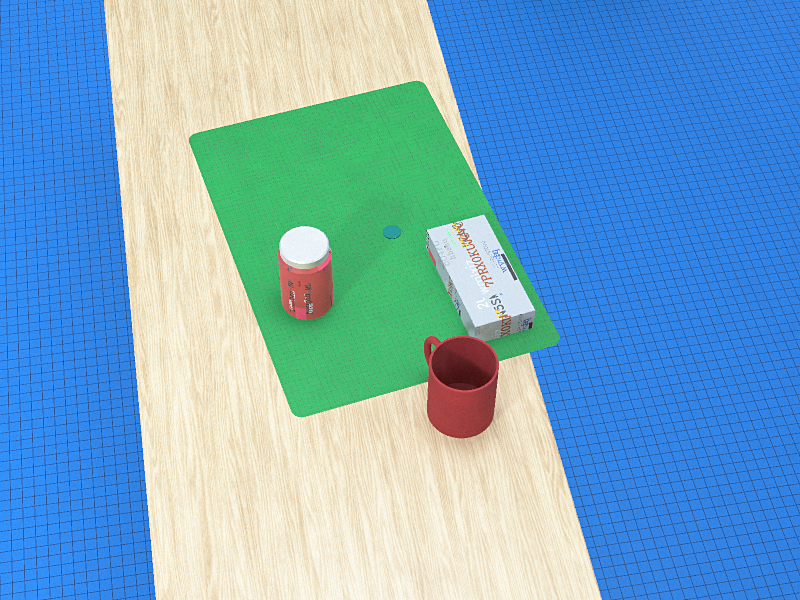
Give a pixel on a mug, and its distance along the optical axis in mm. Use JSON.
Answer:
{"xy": [461, 373], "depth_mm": 1978}

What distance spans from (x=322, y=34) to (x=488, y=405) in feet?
2.64

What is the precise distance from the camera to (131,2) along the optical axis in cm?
247.6

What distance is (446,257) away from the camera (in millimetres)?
2083

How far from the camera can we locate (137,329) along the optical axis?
204.9 centimetres

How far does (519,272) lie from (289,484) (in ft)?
1.54

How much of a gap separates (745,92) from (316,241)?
160.8 cm

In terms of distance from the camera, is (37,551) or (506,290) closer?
(506,290)

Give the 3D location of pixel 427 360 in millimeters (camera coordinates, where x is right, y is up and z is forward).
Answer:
(36, -80, 1976)

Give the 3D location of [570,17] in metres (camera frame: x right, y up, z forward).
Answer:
(0.391, 0.649, 3.438)

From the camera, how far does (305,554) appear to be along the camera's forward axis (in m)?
1.83

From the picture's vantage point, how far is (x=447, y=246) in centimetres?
209.6

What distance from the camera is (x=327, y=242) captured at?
1988 mm

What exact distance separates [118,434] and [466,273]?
0.92 metres

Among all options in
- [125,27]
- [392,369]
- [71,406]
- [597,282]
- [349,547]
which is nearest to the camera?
[349,547]

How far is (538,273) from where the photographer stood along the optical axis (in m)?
2.96

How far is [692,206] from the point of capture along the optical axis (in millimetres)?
3074

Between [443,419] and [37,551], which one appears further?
[37,551]
